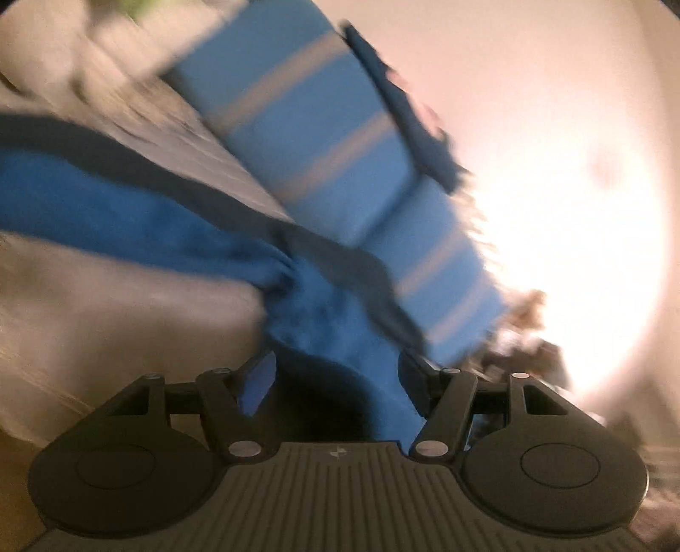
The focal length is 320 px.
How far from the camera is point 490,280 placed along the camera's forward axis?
3.140ft

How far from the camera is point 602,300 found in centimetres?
131.5

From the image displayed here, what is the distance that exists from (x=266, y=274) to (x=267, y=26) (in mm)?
461

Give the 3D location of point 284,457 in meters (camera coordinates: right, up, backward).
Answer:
(-0.012, -0.037, -0.059)

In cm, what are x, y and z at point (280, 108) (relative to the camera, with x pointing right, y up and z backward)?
(-11.3, 32.5, -51.8)

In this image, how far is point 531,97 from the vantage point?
85.1 centimetres

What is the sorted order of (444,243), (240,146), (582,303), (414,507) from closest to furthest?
1. (414,507)
2. (240,146)
3. (444,243)
4. (582,303)

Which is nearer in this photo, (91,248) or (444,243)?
(91,248)

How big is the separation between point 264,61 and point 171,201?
34.7 centimetres

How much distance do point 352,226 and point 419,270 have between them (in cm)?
22.8

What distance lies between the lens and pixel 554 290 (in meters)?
1.25

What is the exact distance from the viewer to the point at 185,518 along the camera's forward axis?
39 millimetres

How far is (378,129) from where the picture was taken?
0.63m

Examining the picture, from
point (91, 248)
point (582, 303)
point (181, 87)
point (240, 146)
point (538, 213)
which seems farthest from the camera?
point (582, 303)

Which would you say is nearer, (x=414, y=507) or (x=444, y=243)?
(x=414, y=507)

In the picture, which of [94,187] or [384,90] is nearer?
[94,187]

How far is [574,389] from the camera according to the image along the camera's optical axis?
175.0 cm

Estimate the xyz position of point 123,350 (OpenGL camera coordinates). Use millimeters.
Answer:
(-167, -53, -197)

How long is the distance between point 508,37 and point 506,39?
1.4 cm

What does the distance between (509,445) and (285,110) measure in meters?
0.61

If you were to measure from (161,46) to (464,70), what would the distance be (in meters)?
0.91

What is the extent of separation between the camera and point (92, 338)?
0.582ft

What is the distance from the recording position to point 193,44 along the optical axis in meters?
0.38
